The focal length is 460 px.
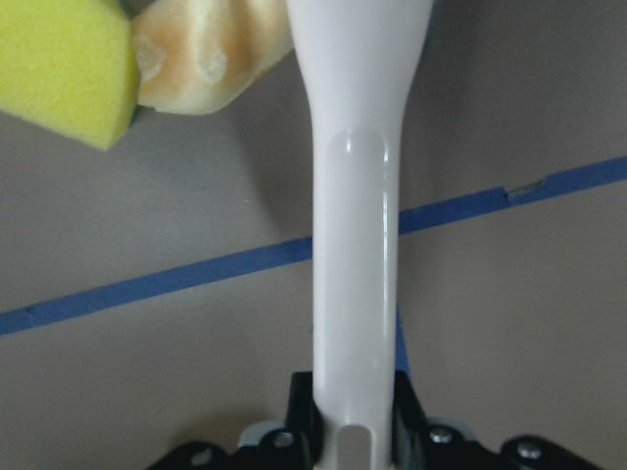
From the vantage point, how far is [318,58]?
112mm

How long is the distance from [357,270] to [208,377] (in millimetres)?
115

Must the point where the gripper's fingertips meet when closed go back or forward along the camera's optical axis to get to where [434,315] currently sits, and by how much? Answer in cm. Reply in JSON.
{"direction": "forward", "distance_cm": 4.0}

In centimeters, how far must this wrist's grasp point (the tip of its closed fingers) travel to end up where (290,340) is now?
4.7

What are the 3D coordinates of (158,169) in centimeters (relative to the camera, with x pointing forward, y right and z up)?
(16.6, -5.7, 2.4)

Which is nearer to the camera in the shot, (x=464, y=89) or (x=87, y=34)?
(x=87, y=34)

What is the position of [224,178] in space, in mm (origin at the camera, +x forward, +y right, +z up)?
(169, -33, 22)

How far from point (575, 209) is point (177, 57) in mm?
161

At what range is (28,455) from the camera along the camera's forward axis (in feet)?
0.704

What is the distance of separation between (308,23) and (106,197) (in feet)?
0.336

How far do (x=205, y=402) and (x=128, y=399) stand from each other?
1.34 inches

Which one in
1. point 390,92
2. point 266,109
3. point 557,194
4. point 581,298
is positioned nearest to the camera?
point 390,92

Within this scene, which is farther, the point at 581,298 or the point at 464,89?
the point at 581,298

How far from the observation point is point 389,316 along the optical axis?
12.5 centimetres

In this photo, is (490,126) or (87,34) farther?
(490,126)

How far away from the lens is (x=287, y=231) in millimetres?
179

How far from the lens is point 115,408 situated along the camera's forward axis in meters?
0.207

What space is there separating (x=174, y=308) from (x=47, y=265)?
0.168ft

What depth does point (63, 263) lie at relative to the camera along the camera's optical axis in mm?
178

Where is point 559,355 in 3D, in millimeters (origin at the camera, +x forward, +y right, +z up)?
(215, 116, -57)

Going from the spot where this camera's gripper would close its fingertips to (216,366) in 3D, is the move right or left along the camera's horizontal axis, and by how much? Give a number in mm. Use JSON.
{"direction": "left", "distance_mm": 56}

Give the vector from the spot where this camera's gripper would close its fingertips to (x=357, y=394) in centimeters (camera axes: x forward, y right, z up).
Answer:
(-3.3, 0.0, 1.4)

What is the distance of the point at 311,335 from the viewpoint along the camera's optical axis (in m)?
0.199

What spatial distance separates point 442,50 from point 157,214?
11.9 centimetres

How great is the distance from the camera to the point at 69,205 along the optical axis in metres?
0.169

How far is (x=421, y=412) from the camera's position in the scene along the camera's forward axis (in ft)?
0.419

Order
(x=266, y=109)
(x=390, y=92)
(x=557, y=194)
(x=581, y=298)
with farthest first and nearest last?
1. (x=581, y=298)
2. (x=557, y=194)
3. (x=266, y=109)
4. (x=390, y=92)
